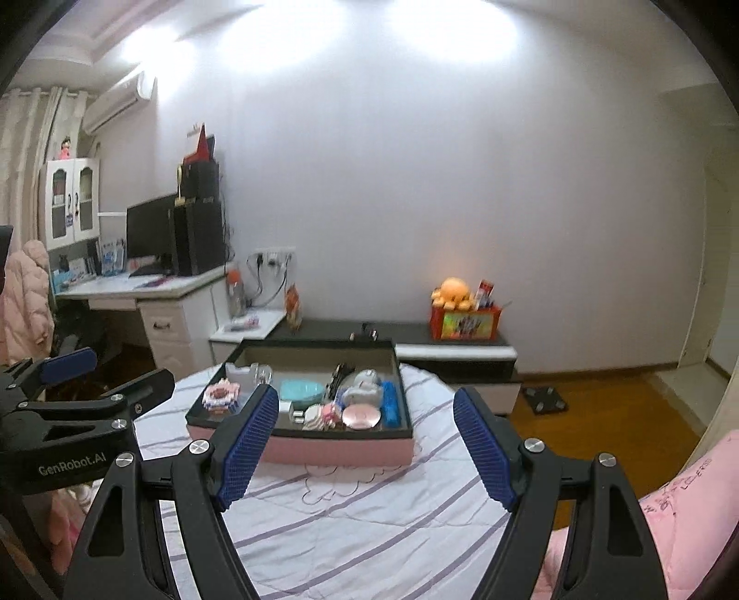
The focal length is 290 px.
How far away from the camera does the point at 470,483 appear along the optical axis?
0.269m

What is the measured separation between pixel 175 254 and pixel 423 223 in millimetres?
1269

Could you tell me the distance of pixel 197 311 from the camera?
46.40 inches

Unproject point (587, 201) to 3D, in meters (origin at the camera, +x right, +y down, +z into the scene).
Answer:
(1.337, -0.684, 1.209)

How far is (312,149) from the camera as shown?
1.281m

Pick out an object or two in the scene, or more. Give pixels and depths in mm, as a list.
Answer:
- rose-gold round lid [362, 417]: 318 mm
- teal oval case [300, 391]: 393 mm
- white figurine [365, 393]: 371 mm
- blue bar [390, 404]: 394 mm
- pink block model [221, 395]: 336 mm

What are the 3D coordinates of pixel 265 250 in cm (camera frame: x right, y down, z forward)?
(-54.6, -36.4, 148.3)

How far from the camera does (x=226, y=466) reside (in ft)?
0.223

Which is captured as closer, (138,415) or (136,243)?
(138,415)

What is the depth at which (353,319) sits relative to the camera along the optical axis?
158.0cm

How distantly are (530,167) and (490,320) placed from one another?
88.4 cm

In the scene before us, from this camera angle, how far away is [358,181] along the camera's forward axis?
132.8 centimetres

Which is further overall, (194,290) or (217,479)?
(194,290)

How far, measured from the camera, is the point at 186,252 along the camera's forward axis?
1.173 meters

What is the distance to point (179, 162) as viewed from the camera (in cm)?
131.9

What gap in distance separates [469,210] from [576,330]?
107.1 cm

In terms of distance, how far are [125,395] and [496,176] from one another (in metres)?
1.605

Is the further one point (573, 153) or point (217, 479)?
point (573, 153)
